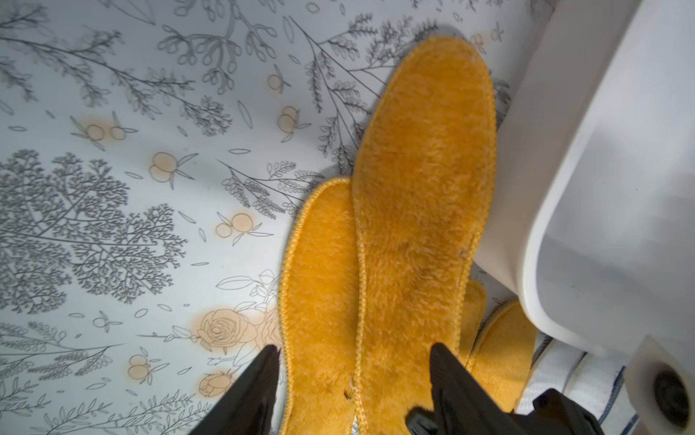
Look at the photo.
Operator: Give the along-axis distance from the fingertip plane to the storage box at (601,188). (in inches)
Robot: Roughly 5.3 in.
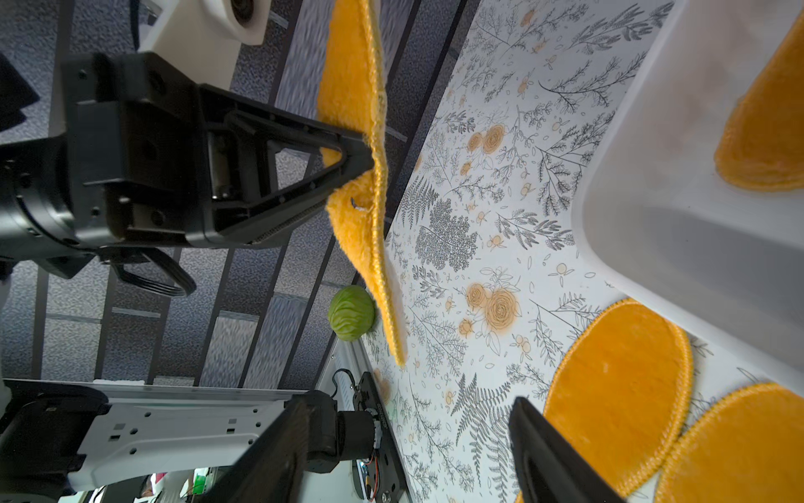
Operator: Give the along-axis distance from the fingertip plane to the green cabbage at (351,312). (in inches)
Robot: Roughly 14.0 in.
